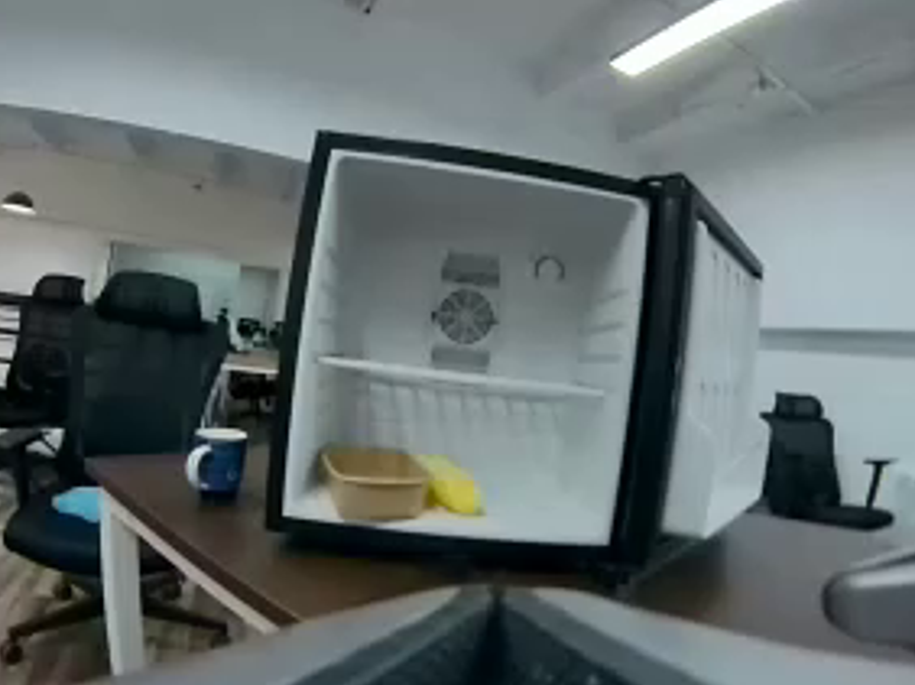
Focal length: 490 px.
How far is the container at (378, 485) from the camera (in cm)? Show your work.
Physical span ≈ 12.1 cm
Edge pixels: (322, 483), (429, 483)
Apparent span = 429 - 322 = 107 px
Distance = focal length · physical span / apparent span = 490 · 12.1 / 107 = 55.4 cm
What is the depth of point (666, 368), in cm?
53.3
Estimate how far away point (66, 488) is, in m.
1.178
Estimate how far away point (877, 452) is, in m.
2.685
